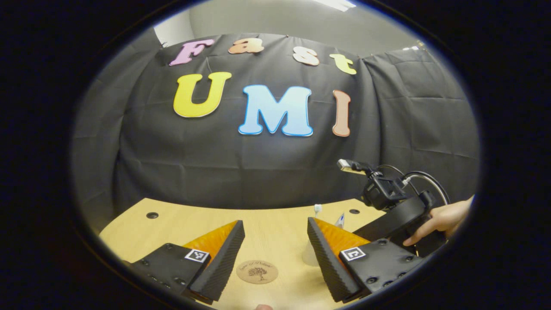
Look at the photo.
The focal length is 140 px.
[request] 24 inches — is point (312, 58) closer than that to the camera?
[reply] No
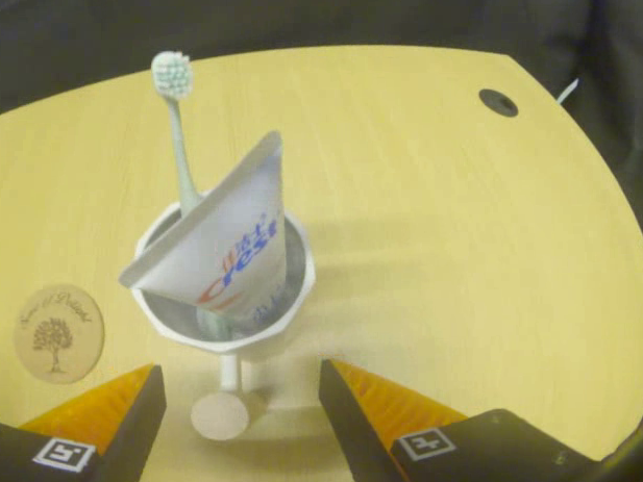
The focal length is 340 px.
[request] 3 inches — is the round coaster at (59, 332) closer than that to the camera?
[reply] No
